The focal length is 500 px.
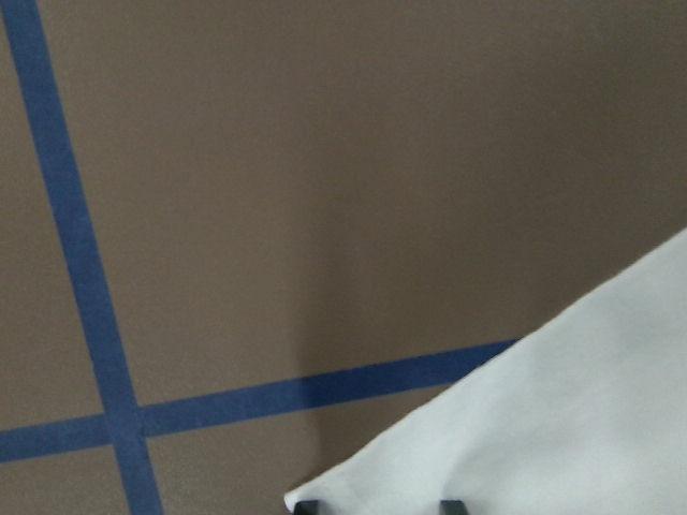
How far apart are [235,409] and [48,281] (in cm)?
6.6

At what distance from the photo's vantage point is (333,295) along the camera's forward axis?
147 mm

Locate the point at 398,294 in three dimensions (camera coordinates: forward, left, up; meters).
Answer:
(0.147, -0.016, -0.010)

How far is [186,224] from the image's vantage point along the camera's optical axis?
144mm

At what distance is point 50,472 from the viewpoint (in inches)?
6.01

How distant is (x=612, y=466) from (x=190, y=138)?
159 millimetres

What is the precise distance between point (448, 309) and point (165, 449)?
3.76 inches

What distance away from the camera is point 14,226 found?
14.3 centimetres

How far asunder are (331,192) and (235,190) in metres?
0.027

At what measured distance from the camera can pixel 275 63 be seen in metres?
0.139

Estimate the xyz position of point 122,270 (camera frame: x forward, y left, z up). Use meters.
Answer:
(0.145, 0.064, -0.003)

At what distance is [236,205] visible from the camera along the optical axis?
0.143 metres

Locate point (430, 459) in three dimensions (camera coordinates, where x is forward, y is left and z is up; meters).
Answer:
(0.152, -0.026, -0.061)

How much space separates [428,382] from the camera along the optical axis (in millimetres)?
151

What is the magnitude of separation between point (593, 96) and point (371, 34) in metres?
0.064

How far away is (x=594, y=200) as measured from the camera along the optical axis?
5.67 inches

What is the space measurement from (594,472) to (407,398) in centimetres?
6.2

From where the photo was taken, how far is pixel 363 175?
14.3 cm
